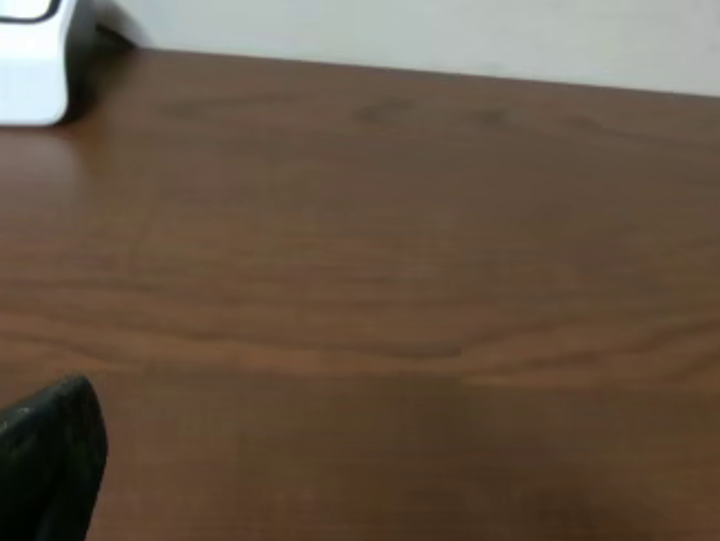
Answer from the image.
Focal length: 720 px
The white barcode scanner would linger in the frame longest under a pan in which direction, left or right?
Left.
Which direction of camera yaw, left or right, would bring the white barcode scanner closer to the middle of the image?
Left.
